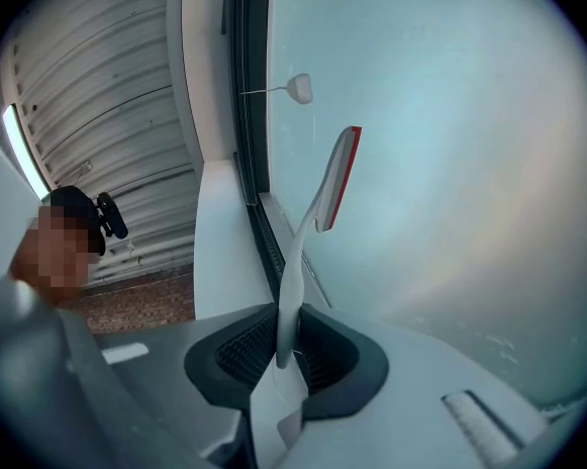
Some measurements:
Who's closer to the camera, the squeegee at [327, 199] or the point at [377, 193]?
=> squeegee at [327, 199]
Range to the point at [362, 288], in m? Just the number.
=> 0.207
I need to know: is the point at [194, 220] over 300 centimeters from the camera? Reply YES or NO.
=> NO
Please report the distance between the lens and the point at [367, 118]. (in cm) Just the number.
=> 12.0
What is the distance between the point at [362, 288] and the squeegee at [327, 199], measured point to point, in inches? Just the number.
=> 6.3
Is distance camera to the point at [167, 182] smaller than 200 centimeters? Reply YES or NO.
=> YES
